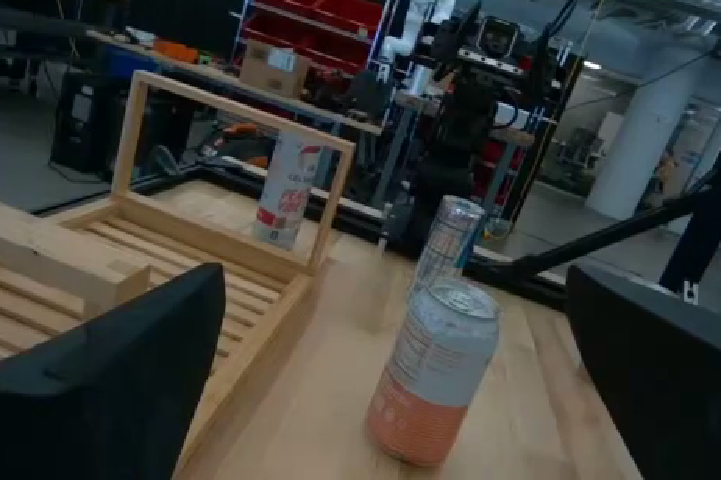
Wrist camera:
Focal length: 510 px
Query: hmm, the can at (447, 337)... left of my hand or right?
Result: right
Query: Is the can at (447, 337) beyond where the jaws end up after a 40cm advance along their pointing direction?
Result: no
